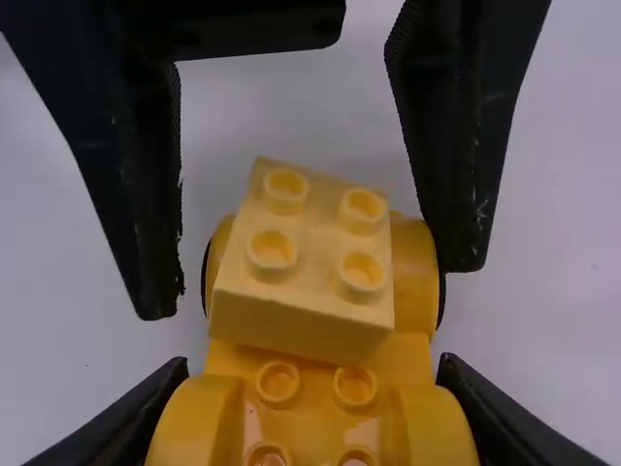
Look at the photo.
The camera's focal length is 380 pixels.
the car at (x=315, y=422) less than 1 centimeter from the end effector fingertips
Answer yes or no.

no

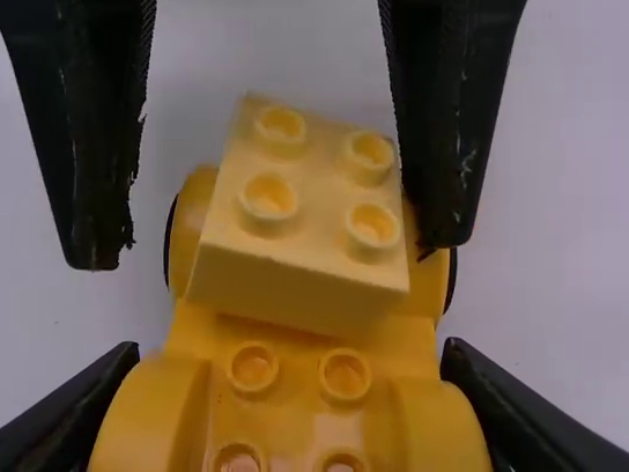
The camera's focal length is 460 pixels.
the car at (x=300, y=404) less than 3 centimeters from the end effector fingertips
Answer yes or no.

yes

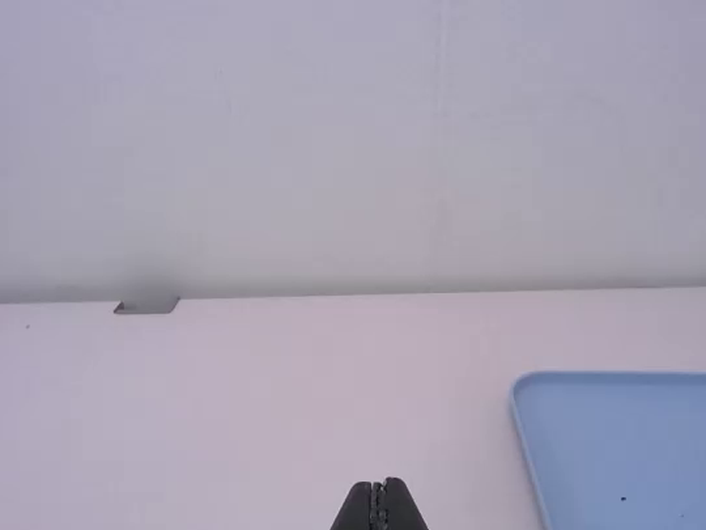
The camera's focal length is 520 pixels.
the blue tray at (x=662, y=497) less than 20 centimeters from the end effector fingertips
Answer yes or no.

no

